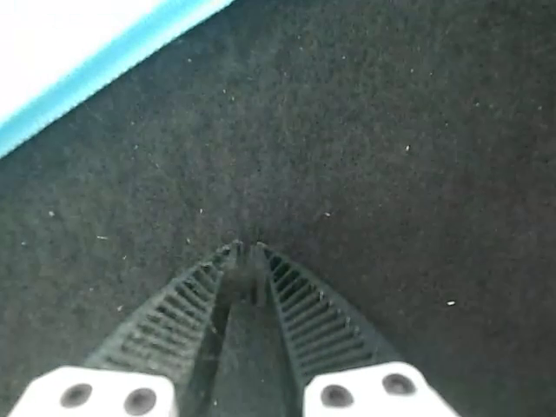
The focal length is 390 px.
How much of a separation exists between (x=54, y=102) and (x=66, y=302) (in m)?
0.075

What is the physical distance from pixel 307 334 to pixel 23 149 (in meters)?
0.128

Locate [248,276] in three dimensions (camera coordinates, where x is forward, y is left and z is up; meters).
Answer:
(0.128, 0.008, -0.024)

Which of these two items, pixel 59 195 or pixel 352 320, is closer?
pixel 352 320

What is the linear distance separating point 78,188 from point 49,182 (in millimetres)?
12

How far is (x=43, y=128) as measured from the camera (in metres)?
0.148

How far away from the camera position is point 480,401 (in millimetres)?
140

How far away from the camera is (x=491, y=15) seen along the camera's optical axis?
133mm

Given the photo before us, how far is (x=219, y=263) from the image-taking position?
12.5 cm

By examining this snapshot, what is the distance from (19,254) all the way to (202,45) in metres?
0.105

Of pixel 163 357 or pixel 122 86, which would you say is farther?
pixel 122 86

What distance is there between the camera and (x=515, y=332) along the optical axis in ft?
0.452

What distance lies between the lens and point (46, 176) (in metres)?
0.150

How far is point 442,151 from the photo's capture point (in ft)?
0.451

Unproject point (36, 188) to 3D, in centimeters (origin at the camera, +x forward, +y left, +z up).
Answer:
(15.1, 9.0, 0.6)

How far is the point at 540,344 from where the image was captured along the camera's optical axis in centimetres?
13.7

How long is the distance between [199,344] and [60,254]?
8.9cm

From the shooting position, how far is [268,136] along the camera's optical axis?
0.471ft

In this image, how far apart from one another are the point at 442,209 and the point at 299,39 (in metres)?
0.078

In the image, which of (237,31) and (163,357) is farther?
(237,31)

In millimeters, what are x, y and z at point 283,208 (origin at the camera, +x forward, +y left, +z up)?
(145, -4, -2)
